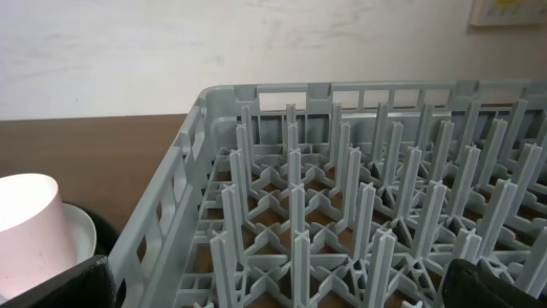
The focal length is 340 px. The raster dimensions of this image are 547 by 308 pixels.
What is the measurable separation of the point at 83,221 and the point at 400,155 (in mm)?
367

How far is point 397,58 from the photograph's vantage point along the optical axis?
0.589 meters

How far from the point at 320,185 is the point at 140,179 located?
23.3 cm

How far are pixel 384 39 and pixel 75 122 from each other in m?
0.564

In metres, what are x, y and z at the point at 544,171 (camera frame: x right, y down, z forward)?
(0.321, 0.020, 0.399)

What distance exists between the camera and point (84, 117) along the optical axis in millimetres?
628

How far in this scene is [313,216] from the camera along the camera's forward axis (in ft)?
1.171

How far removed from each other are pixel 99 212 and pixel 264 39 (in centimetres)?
36.4

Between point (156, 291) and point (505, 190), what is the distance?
0.263 meters

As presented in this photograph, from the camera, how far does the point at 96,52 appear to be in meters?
0.571

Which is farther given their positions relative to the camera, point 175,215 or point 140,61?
point 140,61

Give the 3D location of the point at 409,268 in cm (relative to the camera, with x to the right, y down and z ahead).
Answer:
(11.3, 9.6, 28.3)

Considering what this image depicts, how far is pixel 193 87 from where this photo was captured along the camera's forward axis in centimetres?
60.6

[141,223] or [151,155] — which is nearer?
[141,223]

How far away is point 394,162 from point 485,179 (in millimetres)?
104

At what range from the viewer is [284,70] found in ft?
1.951

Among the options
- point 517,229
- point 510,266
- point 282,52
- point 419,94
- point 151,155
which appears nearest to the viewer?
point 510,266

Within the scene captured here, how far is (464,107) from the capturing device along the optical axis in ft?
1.452

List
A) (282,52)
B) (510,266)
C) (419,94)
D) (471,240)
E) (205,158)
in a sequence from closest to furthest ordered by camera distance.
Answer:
(471,240) < (510,266) < (205,158) < (419,94) < (282,52)

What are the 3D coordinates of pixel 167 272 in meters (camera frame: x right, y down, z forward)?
(-0.078, 0.087, 0.251)

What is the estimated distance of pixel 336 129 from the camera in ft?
1.461

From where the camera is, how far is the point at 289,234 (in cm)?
33.0

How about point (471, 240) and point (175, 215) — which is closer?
point (471, 240)
